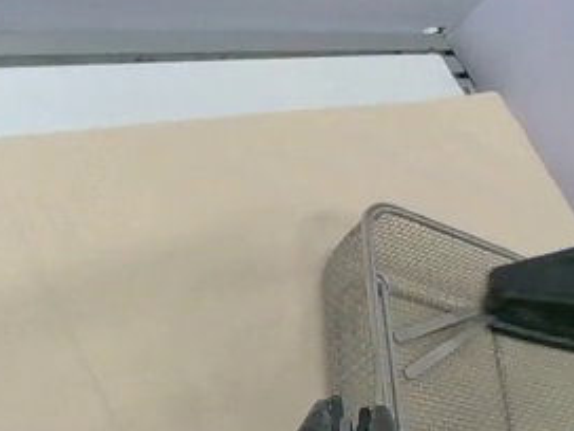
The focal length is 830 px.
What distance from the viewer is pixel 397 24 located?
84.7cm

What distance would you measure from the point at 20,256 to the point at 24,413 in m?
0.093

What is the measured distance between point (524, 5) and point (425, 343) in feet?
1.391

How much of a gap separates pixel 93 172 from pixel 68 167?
0.016m

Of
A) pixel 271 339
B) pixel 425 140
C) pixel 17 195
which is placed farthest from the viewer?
pixel 425 140

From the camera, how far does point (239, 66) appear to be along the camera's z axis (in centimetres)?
68.0

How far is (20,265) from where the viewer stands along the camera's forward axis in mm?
478

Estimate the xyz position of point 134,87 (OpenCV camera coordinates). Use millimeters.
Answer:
(-103, -86, 603)

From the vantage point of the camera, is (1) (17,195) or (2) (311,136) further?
(2) (311,136)

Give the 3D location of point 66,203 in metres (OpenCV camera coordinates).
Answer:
(-0.129, -0.005, 0.517)

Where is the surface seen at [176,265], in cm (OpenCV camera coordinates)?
(-6.8, 3.2, 53.4)

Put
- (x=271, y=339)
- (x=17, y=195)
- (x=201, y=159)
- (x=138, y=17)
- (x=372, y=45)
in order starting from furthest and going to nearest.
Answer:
(x=372, y=45) > (x=138, y=17) > (x=201, y=159) > (x=271, y=339) > (x=17, y=195)

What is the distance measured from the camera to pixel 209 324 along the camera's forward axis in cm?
52.3

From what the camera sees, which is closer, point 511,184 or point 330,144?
point 330,144

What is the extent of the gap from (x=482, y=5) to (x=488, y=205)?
0.257 metres

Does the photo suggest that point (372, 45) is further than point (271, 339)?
Yes

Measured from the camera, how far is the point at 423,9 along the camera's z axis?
85.3 centimetres

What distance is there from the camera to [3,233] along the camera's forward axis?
0.484m

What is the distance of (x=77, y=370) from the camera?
459 millimetres

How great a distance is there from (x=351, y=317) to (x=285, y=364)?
2.05 inches

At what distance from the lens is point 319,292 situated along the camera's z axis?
0.587 metres

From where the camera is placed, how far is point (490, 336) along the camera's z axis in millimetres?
656

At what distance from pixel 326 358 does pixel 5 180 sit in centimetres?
22.5
